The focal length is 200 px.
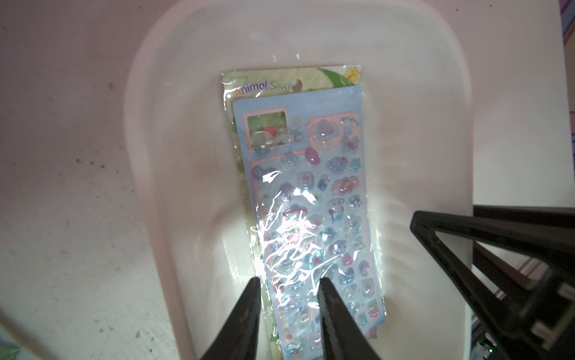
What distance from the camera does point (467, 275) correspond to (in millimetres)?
120

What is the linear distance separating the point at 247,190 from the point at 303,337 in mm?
126

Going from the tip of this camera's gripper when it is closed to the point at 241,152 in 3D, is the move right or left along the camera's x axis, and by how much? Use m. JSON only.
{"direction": "left", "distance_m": 0.030}

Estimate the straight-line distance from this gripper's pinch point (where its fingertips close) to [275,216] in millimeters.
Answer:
57

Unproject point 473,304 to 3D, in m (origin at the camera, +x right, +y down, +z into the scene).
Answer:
(0.108, 0.069, 0.117)

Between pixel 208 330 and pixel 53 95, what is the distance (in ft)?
0.533

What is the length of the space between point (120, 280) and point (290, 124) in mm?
142

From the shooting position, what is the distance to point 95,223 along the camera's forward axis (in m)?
0.117

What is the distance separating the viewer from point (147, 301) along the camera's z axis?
131mm

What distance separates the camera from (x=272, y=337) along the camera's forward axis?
0.523ft

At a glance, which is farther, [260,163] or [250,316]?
[260,163]

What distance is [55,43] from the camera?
0.103 metres

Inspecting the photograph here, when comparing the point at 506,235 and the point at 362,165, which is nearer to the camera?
the point at 506,235

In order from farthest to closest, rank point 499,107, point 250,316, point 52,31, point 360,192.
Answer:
point 499,107 > point 360,192 > point 52,31 > point 250,316

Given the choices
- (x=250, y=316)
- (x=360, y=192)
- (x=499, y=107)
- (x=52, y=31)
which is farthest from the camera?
(x=499, y=107)

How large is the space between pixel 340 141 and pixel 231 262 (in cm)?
11.4

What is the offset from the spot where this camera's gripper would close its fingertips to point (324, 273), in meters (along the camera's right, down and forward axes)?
(0.030, 0.024, 0.071)

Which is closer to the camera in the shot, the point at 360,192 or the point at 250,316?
the point at 250,316

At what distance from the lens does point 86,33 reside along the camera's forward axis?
0.349 ft

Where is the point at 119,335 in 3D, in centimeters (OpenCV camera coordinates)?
(-10.7, 9.5, 12.8)

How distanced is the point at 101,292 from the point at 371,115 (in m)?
0.211

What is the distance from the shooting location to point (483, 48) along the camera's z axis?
0.199 m

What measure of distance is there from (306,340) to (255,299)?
0.123 m

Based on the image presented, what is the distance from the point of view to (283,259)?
0.505 ft

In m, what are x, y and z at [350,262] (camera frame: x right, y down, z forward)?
(0.054, 0.068, 0.172)

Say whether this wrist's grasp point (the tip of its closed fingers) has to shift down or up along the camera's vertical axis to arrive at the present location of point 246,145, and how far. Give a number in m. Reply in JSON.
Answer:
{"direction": "up", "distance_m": 0.070}

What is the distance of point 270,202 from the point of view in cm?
14.3
